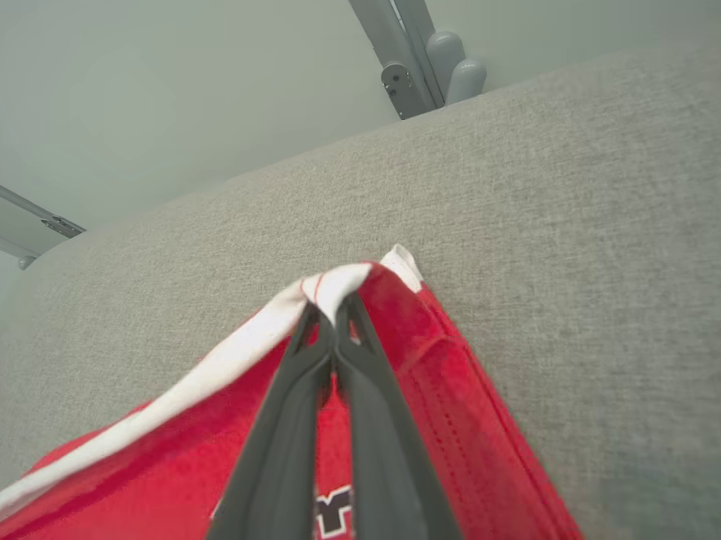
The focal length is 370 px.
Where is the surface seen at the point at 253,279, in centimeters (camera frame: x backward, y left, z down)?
(-18.6, 5.5, 0.5)

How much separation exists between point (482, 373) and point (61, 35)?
24.23 inches

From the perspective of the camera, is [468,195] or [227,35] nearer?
[468,195]

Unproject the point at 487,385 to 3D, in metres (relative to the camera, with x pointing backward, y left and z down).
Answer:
(-0.115, -0.037, 0.034)

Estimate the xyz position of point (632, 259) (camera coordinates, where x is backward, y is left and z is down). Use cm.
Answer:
(-11.4, -7.8, -0.3)

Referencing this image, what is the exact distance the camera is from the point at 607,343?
10.6cm

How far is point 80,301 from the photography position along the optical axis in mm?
273

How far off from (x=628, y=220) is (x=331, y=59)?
411 millimetres

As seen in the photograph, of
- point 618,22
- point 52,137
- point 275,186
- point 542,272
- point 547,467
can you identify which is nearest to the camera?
point 547,467

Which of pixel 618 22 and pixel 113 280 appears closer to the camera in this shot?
pixel 113 280

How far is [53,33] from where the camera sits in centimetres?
41.8

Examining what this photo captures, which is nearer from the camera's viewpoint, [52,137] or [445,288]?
[445,288]

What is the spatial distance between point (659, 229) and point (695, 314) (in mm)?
27

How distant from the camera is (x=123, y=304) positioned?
0.24 meters

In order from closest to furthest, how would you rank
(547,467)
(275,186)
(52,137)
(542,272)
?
1. (547,467)
2. (542,272)
3. (275,186)
4. (52,137)

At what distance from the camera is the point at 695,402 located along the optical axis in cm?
9.3

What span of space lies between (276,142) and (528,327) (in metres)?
0.53

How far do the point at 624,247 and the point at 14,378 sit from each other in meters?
0.41

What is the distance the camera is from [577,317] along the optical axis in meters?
0.11

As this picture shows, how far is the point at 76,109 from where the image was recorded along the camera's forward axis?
532 millimetres

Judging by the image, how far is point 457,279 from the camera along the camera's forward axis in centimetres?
13.6

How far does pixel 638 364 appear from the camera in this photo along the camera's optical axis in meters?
0.10

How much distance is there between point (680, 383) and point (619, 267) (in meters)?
0.03
